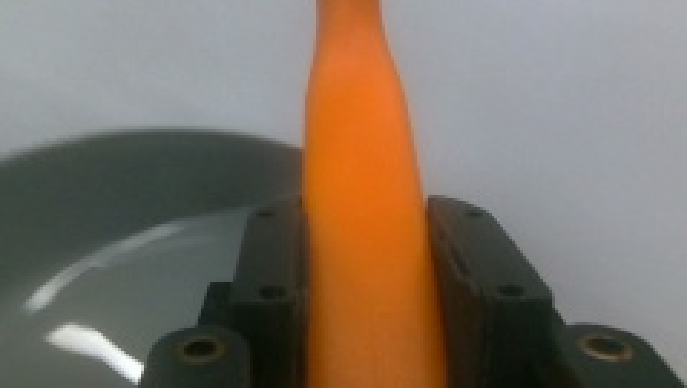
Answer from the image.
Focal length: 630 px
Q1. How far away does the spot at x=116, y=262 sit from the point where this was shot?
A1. 19.4 centimetres

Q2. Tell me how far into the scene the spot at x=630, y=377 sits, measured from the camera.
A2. 6.5 centimetres

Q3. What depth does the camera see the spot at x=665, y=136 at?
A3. 22.7 centimetres

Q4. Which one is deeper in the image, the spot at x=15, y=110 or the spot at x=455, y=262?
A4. The spot at x=15, y=110

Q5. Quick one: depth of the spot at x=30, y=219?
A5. 18.9 centimetres

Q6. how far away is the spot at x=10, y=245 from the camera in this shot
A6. 18.6 centimetres

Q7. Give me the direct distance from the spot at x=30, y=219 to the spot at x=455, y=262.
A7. 15.1 centimetres

